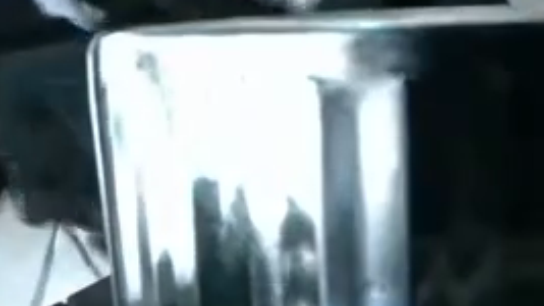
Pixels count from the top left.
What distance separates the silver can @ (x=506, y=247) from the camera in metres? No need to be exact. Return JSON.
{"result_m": 0.05}
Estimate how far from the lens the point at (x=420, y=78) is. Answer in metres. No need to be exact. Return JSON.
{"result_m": 0.05}
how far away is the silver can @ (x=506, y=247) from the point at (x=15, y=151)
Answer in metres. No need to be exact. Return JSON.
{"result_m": 0.15}
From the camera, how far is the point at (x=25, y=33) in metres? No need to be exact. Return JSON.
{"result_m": 0.18}
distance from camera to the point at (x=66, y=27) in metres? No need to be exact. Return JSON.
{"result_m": 0.18}
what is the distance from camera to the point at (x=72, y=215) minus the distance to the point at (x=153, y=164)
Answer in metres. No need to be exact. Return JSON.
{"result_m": 0.13}
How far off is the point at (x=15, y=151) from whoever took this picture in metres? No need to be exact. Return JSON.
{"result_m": 0.18}
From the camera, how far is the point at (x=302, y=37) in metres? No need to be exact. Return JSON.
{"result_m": 0.06}
